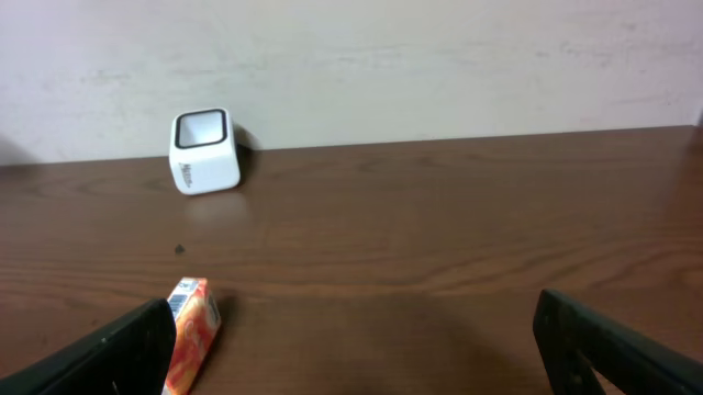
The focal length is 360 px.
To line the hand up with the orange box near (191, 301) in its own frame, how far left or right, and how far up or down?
left 11.4 cm / down 10.4 cm
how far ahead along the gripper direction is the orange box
12.9 cm
